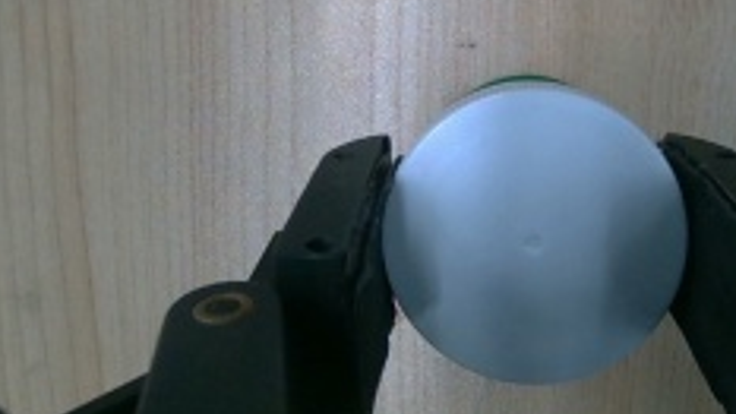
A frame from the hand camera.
The distance from the camera to the round pale grey cap is 0.086 m.
The round pale grey cap is approximately 0.038 m in width.
